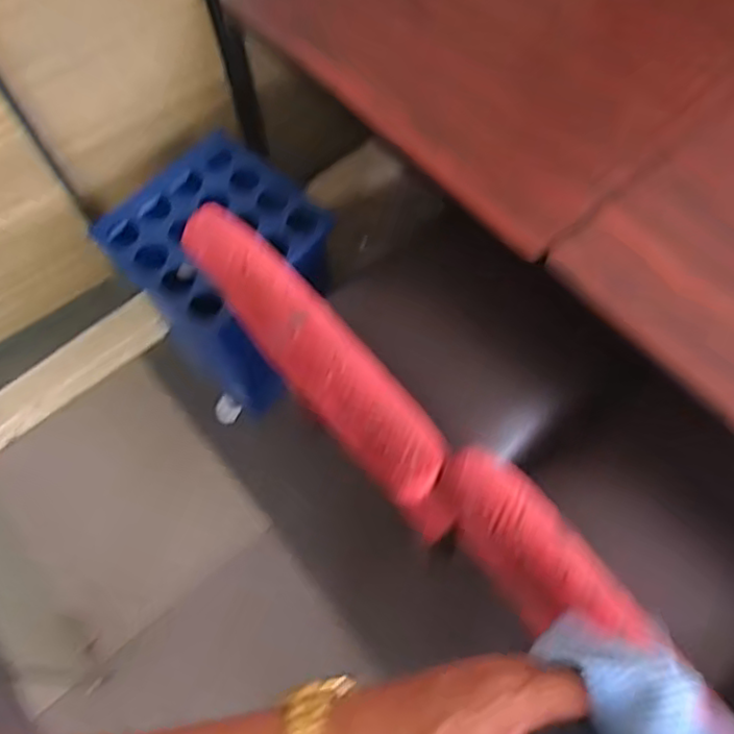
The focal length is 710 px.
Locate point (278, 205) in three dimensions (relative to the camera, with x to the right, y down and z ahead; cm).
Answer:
(-17.5, -32.0, 140.2)

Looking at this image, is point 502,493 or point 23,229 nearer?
point 502,493

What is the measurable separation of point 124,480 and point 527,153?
4.153ft

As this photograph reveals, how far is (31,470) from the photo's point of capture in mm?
1786

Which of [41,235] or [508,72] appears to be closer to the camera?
[508,72]

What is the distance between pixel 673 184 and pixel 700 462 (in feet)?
1.55

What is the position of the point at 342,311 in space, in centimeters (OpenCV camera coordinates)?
(-4.7, -10.8, 136.3)

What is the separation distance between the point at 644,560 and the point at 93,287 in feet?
4.44

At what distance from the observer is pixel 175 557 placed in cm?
174.8

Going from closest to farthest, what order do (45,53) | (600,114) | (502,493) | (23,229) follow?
(502,493) → (600,114) → (45,53) → (23,229)

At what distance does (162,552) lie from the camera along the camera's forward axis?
1762mm

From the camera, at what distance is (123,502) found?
5.895ft

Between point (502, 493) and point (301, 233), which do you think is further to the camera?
point (301, 233)

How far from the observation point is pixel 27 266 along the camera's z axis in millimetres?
1535

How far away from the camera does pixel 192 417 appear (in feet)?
5.87

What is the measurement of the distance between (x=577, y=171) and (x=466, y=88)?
0.895ft

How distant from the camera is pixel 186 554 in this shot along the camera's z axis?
174.6cm

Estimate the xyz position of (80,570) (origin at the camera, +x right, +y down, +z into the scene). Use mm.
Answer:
(-723, 515, 1785)

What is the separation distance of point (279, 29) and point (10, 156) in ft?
1.90

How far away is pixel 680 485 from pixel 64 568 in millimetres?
1459

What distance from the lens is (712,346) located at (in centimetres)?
97.8

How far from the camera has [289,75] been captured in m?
1.68

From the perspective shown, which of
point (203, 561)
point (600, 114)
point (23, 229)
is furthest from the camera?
point (203, 561)
